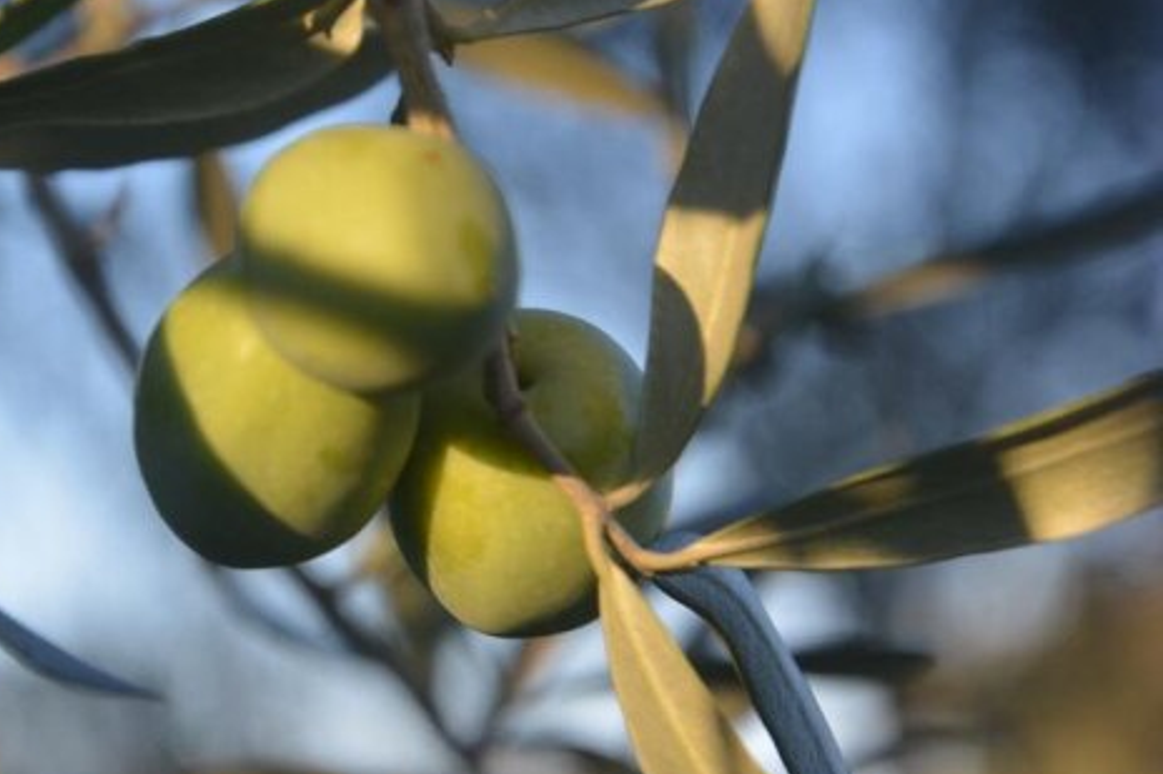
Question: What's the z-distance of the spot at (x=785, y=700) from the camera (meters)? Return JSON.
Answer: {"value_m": 0.185}

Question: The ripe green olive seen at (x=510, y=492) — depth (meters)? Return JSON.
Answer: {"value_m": 0.195}

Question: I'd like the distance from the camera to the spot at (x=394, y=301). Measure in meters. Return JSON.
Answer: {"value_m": 0.171}

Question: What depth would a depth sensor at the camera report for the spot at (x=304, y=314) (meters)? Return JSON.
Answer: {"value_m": 0.176}

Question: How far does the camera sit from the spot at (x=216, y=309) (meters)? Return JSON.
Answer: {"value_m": 0.191}

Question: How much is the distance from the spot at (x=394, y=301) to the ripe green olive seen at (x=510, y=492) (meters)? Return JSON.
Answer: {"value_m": 0.028}

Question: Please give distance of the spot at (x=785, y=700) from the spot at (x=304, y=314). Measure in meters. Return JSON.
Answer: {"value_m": 0.040}

